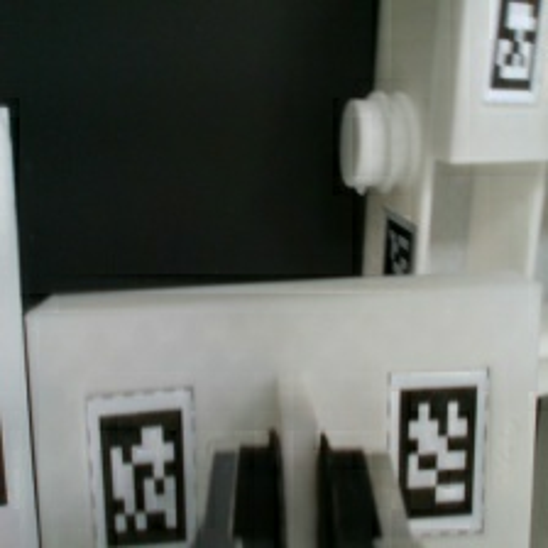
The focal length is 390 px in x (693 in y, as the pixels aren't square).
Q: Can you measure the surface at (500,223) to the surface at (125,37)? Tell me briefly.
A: roughly 18.3 cm
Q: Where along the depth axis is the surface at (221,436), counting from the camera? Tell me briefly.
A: 11.4 cm.
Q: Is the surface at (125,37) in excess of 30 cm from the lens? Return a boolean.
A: False
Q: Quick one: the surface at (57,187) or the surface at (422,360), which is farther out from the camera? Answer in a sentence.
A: The surface at (57,187) is the farther one.
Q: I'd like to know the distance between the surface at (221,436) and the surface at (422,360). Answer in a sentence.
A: My estimate is 6.1 cm.
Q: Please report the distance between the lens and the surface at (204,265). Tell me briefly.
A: Roughly 17.9 cm.
